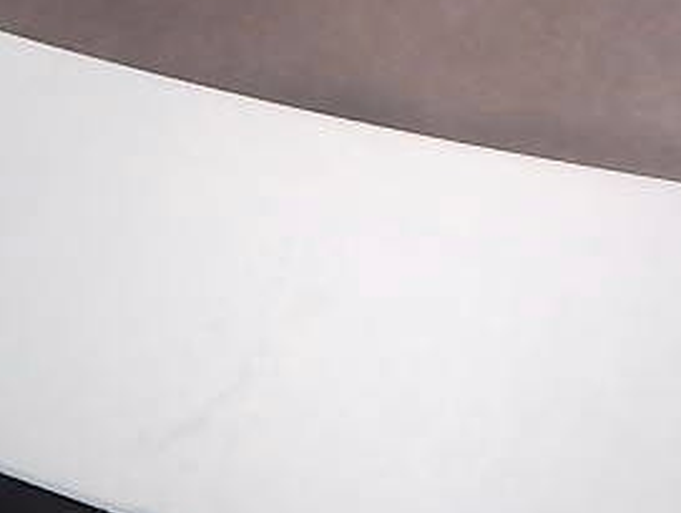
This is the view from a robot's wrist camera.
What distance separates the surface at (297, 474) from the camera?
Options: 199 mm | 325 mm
325 mm
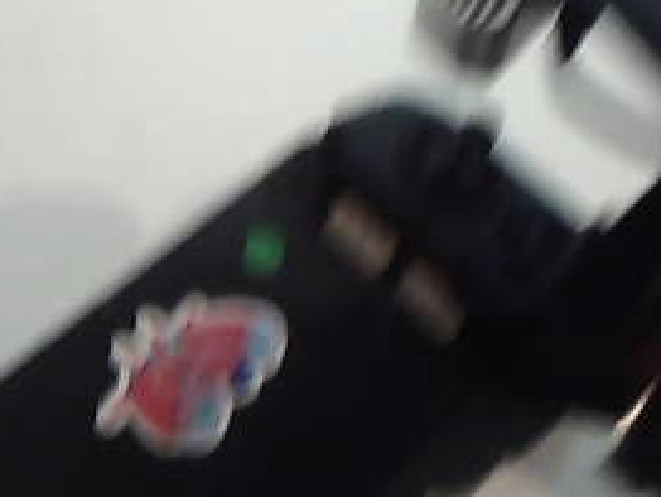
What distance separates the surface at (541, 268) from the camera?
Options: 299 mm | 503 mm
299 mm
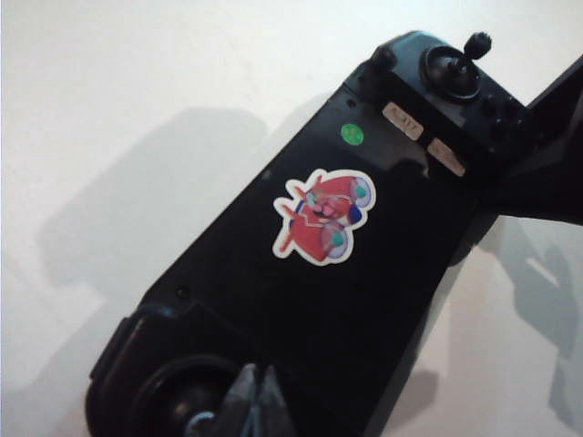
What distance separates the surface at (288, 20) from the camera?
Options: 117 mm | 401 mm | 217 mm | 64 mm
217 mm
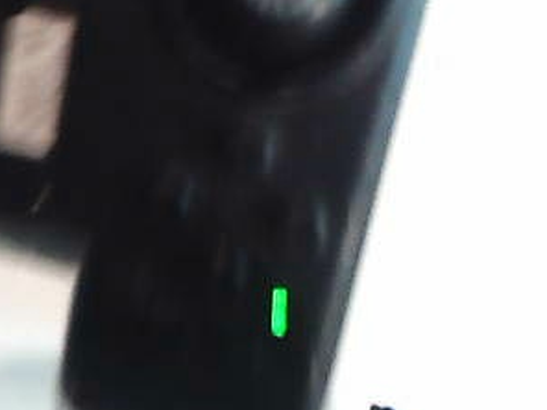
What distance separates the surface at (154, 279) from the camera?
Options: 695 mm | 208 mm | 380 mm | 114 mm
114 mm
